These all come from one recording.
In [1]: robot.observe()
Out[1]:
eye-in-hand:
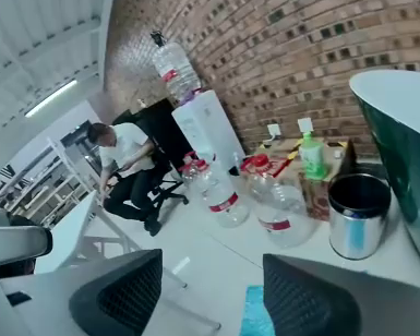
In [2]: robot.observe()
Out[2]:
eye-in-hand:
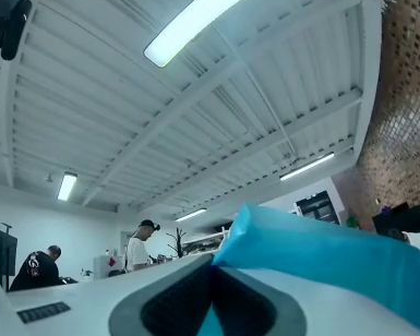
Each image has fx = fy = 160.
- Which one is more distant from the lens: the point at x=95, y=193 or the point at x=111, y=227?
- the point at x=111, y=227
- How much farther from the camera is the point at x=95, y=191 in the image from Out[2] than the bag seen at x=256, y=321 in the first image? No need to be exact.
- 248 cm
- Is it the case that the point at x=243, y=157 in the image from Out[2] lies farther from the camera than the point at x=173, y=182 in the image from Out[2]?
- no
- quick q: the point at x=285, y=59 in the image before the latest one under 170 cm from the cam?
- yes
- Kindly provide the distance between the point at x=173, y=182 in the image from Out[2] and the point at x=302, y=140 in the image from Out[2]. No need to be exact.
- 279 cm
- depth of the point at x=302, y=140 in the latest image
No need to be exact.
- 289 cm
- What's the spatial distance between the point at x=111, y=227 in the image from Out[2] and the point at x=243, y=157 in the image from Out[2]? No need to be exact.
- 378 cm
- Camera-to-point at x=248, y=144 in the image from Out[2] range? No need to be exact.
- 280 cm
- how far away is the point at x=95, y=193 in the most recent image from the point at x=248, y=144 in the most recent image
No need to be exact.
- 322 cm
